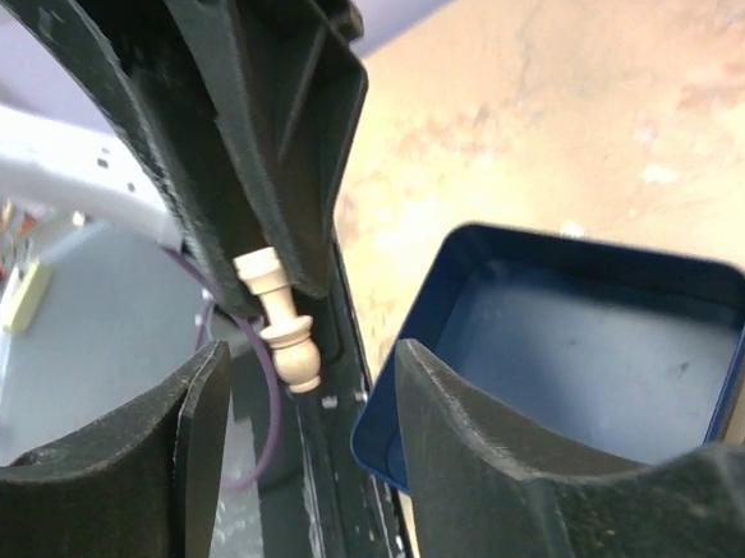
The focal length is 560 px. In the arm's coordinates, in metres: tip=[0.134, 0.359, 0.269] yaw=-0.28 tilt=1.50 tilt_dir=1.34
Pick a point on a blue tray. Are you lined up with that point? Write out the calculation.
Blue tray: at (596, 331)
Where the gripper would land, going straight down: (546, 516)
Gap right in the picture ≈ 0.055 m
Gap up in the picture ≈ 0.108 m
Picture right, in the arm's axes = (cos(yaw), sin(yaw)) = (cos(-0.28), sin(-0.28)) = (0.961, -0.276)
Picture up, in the arm's axes = (-sin(yaw), cos(yaw)) = (0.276, 0.961)
Move = gap right · picture right + gap up · picture up = 0.055 · (0.961, -0.276) + 0.108 · (0.276, 0.961) = (0.083, 0.089) m
New position = tip + move = (0.134, 0.359) + (0.083, 0.089) = (0.217, 0.448) m
Length of the move = √(0.083² + 0.089²) = 0.122 m
Lined up (within 0.02 m)? 0.122 ≥ 0.02, so no
